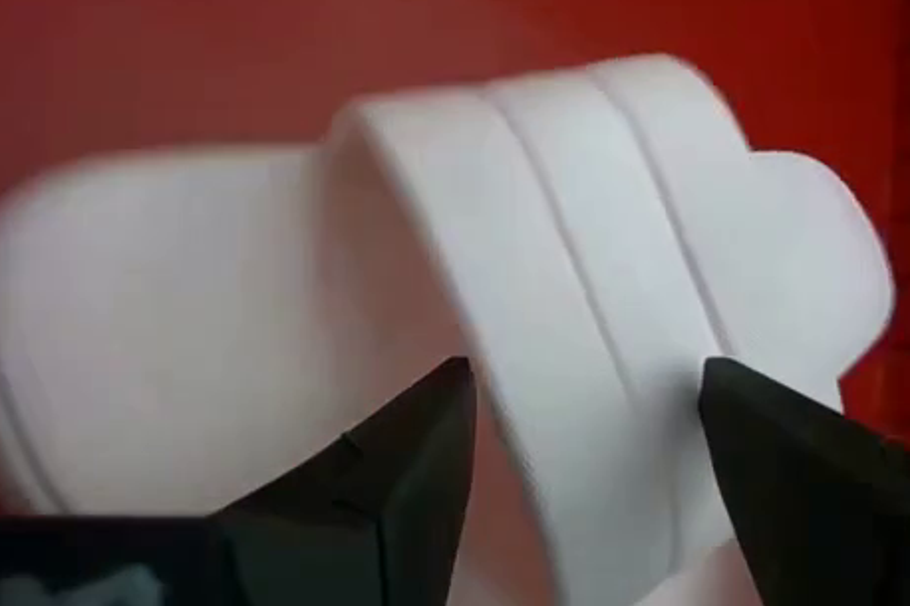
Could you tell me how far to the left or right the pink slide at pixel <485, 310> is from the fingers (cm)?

1.7cm left

